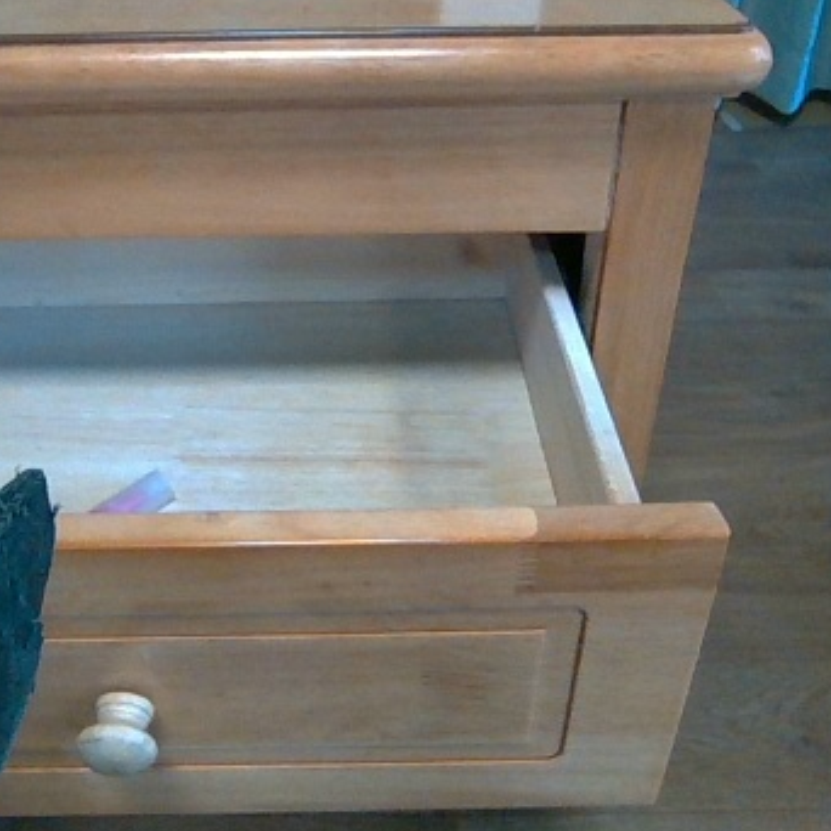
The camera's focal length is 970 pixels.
how far up or down should you move the gripper, in its own frame, to line up on the drawer at (307, 681), in mm? Tell me briefly.
Answer: Around 195 mm down, I think.
How far is it, along the gripper's heading, from the fingertips to the pink marker at (137, 494), in mm? Tell me briefly.
Answer: The pink marker at (137, 494) is 242 mm ahead.
distance camera the drawer at (307, 681)
I need it in mm. Tell me briefly.
Answer: I'd say 306 mm.
Left/right offset of the pink marker at (137, 494) with respect to the end effector, in mm? Tell me briefly.
Answer: Roughly 104 mm left.
Could you work out how far sideways the hand has to go to line up with the drawer at (307, 681), in mm? Tell me briefly.
Answer: Should be 23 mm left.
